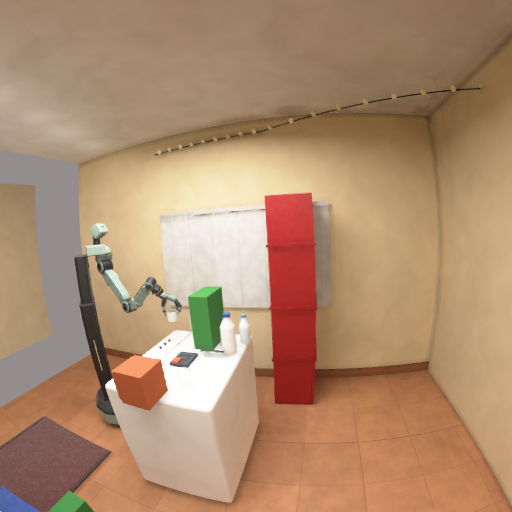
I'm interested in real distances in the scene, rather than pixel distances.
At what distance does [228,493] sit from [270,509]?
280mm

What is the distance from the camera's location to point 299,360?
2052 mm

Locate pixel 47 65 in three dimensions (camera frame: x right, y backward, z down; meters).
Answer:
(-1.225, -0.886, -1.119)

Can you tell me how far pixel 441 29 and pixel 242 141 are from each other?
2009 mm

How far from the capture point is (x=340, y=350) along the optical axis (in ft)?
8.115

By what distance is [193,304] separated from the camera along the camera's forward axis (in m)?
1.555

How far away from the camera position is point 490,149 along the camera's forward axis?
1161mm

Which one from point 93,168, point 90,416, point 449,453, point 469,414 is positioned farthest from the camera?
point 93,168

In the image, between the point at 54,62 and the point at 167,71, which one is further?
the point at 167,71

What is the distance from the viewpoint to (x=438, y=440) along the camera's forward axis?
128.6 centimetres

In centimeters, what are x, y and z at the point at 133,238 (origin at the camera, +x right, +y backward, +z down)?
(-142.3, -280.6, -20.3)

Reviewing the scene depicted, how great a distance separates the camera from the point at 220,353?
1472mm

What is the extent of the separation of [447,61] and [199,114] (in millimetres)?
2085

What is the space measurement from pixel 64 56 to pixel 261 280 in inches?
95.16

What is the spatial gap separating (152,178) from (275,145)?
138.8cm

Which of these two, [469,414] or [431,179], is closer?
[469,414]

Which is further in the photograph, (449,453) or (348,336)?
(348,336)

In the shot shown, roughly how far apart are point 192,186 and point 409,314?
2.582 metres

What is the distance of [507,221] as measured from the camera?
1104 millimetres

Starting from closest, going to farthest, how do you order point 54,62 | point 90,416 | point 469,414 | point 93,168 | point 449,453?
point 54,62
point 449,453
point 469,414
point 90,416
point 93,168

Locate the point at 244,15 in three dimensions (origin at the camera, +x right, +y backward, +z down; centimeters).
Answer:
(-5.7, -90.7, -119.2)

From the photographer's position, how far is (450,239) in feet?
6.328

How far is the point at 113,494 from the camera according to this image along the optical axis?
1.019m
